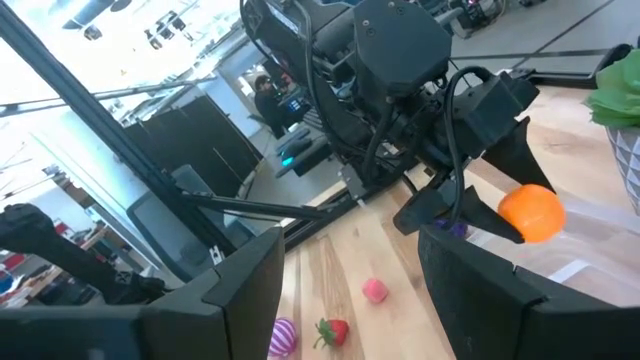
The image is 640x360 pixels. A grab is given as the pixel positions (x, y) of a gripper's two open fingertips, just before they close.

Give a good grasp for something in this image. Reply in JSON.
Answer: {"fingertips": [[362, 305], [390, 281]]}

